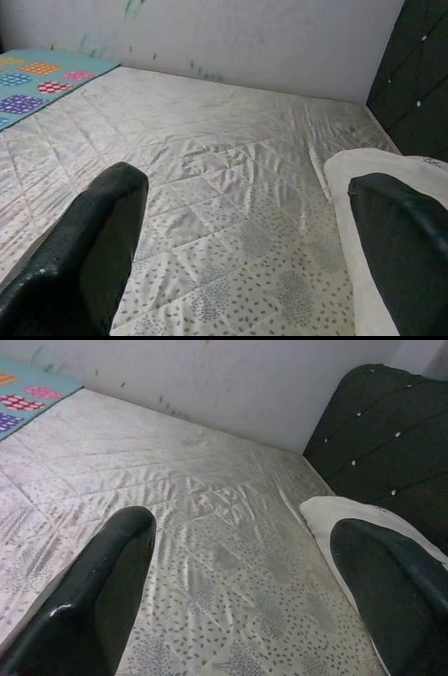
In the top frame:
**Question:** does the camera sit more than 18 centimeters from the pillow at (351, 185)
Answer yes or no.
**Answer:** No

**Question:** Using depth, how far is the pillow at (351, 185) from the spot at (264, 165) in cm?
**Answer:** 78.8 centimeters

**Question:** Depth to the spot at (381, 94), please. (in cm)
**Answer:** 127.3 centimeters

**Question:** What distance separates the spot at (320, 208) from the camera in cm?
**Answer:** 76.6 centimeters

**Question:** What's the distance from my viewpoint to the spot at (104, 75) in cm?
**Answer:** 138.0 centimeters

**Question:** Work out how far the spot at (320, 208) is from the spot at (104, 75). (in cm)
**Answer:** 111.4 centimeters

